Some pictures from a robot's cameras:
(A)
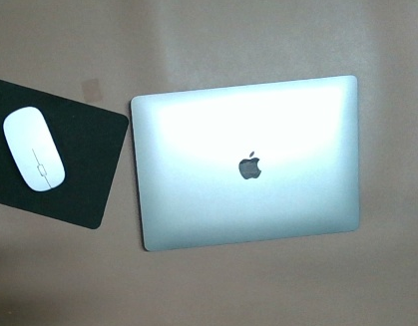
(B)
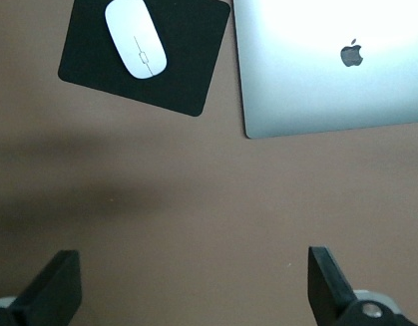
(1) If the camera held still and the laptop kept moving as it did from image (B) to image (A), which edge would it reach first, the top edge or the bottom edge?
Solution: The bottom edge
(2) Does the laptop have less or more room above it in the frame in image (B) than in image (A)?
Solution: Less
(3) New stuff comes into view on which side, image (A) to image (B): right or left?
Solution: Left
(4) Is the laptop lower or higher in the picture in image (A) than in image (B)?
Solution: Lower
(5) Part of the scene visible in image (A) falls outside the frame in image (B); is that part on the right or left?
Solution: Right
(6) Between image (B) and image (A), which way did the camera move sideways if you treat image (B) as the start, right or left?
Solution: Right
